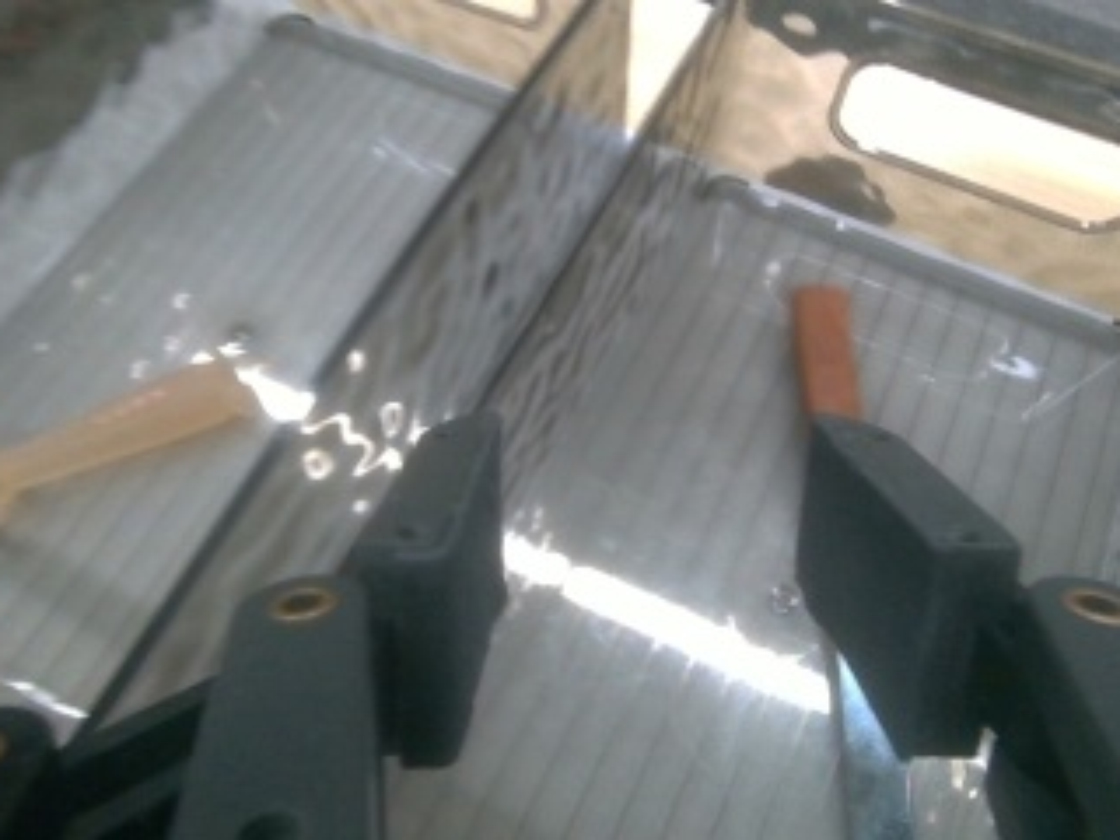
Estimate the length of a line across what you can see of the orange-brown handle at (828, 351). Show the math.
True size ≈ 1.7 cm
Endpoints: (796, 355), (852, 349)
Apparent size = √((852 - 796)² + (355 - 349)²) = 56 px
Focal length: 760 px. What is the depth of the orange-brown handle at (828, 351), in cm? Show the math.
Depth = focal length × true size / apparent size = 760 × 1.7 / 56 = 23.1 cm
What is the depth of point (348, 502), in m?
0.176
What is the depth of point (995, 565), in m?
0.070
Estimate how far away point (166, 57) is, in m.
0.259
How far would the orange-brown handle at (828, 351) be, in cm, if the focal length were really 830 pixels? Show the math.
Depth = focal length × true size / apparent size = 830 × 1.7 / 56 = 25.2 cm
